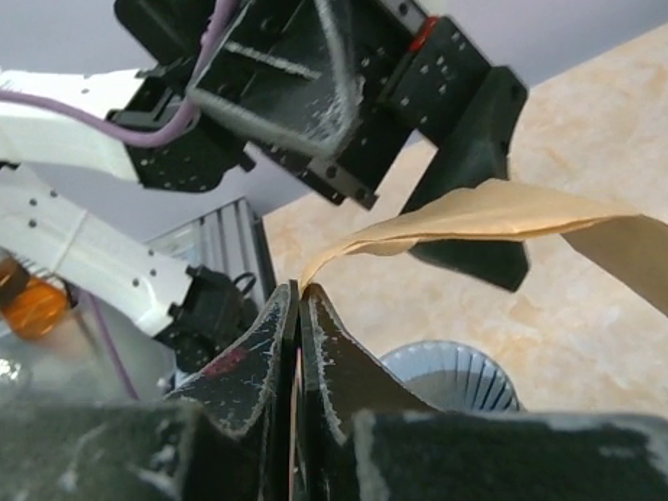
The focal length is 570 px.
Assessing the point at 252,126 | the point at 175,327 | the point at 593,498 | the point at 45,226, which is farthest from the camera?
the point at 175,327

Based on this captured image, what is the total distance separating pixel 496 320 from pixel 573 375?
90 millimetres

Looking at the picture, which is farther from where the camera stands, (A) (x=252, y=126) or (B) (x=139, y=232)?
(B) (x=139, y=232)

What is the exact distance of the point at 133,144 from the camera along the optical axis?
33.3 cm

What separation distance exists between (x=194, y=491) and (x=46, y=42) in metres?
0.759

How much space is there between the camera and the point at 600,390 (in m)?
0.498

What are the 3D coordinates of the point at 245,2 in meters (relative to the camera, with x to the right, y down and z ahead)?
(-0.034, -0.094, 0.208)

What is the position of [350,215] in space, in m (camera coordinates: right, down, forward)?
(0.022, -0.048, 0.761)

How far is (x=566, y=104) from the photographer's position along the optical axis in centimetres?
74.5

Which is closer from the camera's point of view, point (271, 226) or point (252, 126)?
point (252, 126)

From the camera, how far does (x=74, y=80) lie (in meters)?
0.372

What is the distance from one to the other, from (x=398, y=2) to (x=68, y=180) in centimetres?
66.8

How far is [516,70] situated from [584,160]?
0.234 meters

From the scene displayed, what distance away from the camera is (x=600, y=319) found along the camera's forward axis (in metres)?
0.539

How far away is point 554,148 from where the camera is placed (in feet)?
2.306

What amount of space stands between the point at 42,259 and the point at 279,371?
0.466 m

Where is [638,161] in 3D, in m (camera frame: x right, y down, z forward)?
(0.342, -0.101, 0.641)

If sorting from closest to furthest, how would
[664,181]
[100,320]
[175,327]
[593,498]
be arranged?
[593,498] < [175,327] < [664,181] < [100,320]

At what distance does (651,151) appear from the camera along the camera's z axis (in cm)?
64.3

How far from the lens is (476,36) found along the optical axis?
788mm

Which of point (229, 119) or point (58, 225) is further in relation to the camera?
point (58, 225)

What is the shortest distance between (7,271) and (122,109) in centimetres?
55.8

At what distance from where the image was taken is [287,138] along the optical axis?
0.172 meters
